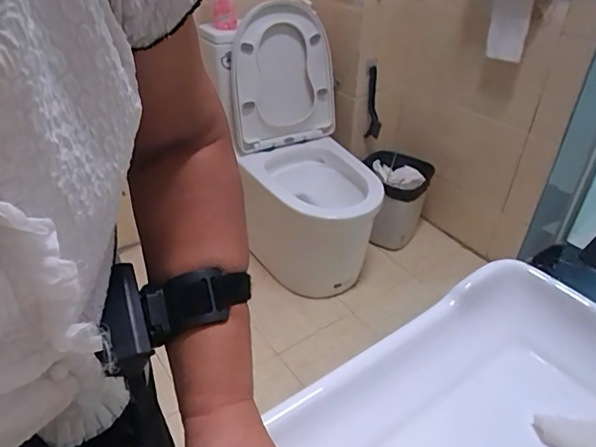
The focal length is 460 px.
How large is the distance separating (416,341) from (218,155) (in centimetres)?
25.8

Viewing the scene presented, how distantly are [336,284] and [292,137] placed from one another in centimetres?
53.9

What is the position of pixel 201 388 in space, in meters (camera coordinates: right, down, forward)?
(-0.059, 0.100, 0.280)

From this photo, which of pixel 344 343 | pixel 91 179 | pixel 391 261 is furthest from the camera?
pixel 391 261

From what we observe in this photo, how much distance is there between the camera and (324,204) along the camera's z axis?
5.197ft

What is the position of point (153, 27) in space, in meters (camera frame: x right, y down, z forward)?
(-0.079, -0.107, 0.251)

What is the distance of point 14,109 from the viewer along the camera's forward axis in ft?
0.498

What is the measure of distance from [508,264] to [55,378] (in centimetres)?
39.5

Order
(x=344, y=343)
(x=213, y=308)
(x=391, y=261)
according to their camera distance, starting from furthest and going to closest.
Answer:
(x=391, y=261) > (x=344, y=343) > (x=213, y=308)

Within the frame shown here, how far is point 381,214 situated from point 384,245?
0.421 feet

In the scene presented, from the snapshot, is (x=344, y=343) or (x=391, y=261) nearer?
(x=344, y=343)

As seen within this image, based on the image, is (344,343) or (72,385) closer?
(72,385)

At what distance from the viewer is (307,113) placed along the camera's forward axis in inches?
62.95

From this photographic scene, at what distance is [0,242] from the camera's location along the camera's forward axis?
0.555ft

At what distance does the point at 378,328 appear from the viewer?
60.47 inches

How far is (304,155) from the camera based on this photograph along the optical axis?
5.699 ft

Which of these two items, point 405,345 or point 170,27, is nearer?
point 170,27

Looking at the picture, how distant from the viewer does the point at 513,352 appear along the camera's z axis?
41.5cm

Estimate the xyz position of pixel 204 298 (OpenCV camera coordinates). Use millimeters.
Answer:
(-61, 49, 299)

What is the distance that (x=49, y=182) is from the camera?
17.6cm

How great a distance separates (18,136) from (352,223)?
1380 millimetres

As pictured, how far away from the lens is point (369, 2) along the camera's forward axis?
1.549 meters

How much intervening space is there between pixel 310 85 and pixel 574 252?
1239 millimetres
